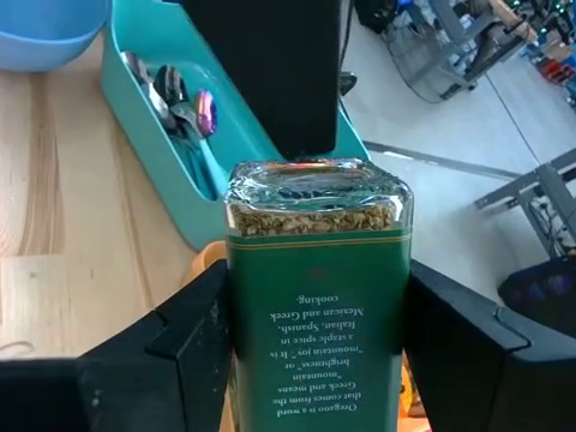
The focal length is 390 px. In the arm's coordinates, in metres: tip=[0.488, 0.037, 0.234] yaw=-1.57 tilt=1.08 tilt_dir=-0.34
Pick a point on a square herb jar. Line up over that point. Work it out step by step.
Square herb jar: at (317, 301)
Going straight down, the gripper lands at: (322, 279)
Gap right in the image: about -0.012 m
Gap up in the image: about -0.014 m
Image right, in the arm's axes = (cos(yaw), sin(yaw)) = (cos(-1.57), sin(-1.57)) = (0.001, -1.000)
Image up, in the arm's axes = (-sin(yaw), cos(yaw)) = (1.000, 0.001)
Move = gap right * image right + gap up * image up = -0.012 * (0.001, -1.000) + (-0.014) * (1.000, 0.001) = (-0.014, 0.012) m
Target = tip + move = (0.488, 0.037) + (-0.014, 0.012) = (0.474, 0.049) m
Length of the move = sqrt((-0.014)^2 + 0.012^2) = 0.018 m
Lined up to begin with (within 0.02 m)? 0.018 < 0.02, so yes
